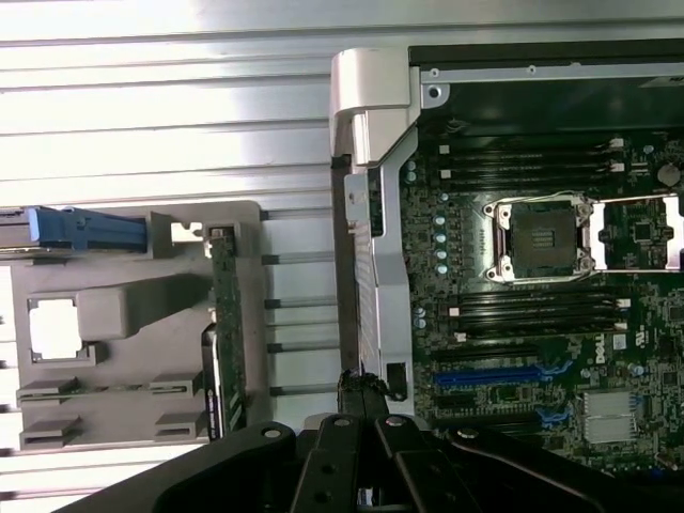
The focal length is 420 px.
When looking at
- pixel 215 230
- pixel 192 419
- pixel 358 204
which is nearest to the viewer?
pixel 358 204

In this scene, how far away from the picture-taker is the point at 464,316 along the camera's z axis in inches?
14.24

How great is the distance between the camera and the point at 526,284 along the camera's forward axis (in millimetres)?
364

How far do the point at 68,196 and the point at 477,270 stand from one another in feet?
1.204

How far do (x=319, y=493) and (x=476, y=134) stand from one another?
0.336 meters

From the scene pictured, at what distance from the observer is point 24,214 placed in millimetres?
218

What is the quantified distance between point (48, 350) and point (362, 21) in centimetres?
39.3

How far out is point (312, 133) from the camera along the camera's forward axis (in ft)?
1.230

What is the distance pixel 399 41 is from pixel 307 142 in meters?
0.123

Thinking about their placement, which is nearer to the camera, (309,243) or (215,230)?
(215,230)

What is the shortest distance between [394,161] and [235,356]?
7.88 inches

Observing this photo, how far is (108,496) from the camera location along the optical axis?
0.247 ft

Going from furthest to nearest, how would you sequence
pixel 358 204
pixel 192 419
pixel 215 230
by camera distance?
pixel 192 419, pixel 215 230, pixel 358 204

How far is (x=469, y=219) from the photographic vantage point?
1.183 ft

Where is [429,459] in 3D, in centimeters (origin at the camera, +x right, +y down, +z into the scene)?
(1.9, 4.2, 8.8)

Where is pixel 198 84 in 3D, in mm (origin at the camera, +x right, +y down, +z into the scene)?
(-127, -157, 372)

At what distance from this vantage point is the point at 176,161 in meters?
0.373

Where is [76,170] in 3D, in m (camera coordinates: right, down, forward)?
(-0.236, -0.081, 0.372)

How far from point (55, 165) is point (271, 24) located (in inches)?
9.08

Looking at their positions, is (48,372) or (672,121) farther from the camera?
(48,372)

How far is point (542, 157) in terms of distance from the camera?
361 mm

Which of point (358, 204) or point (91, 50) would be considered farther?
point (91, 50)

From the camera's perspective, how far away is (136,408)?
1.210ft
